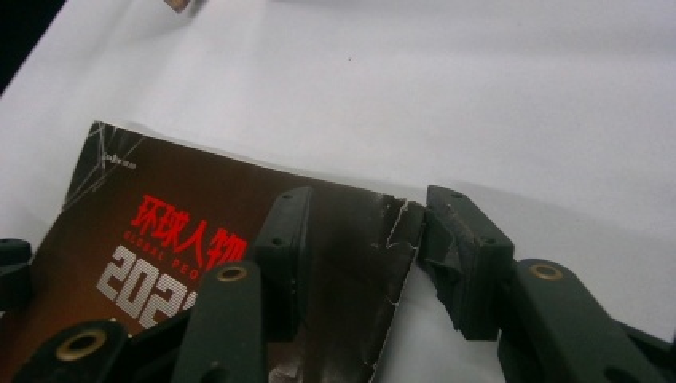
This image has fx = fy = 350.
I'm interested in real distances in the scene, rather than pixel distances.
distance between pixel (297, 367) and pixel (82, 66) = 32.6 cm.
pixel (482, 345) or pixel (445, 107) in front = Pixel (482, 345).
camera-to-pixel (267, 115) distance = 17.2 cm.
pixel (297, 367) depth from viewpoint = 9.1 cm.
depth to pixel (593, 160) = 10.5 cm.
